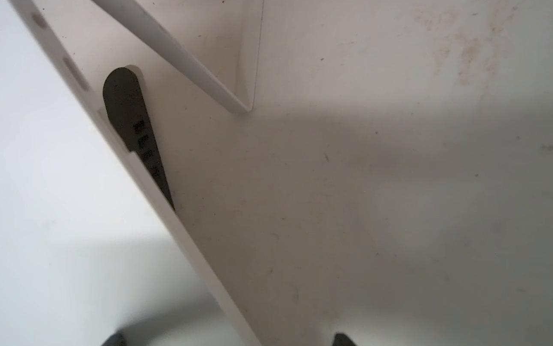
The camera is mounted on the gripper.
camera to pixel (4, 252) distance pls
Use cm.
Approx. 7.2 centimetres.
How distant is pixel (482, 91) from pixel (550, 338) (cm)?
Approx. 9.7 centimetres.
Depth to pixel (468, 135), please. Use cm.
Approx. 14.9 centimetres.
What is the depth value of pixel (247, 210) (cm)?
Approx. 16.5 centimetres.
Quick sanity check: pixel (550, 338) more than 9 centimetres out from the camera?
Yes.
Distance between pixel (324, 62) and pixel (247, 210) please
Use cm.
Approx. 8.7 centimetres.
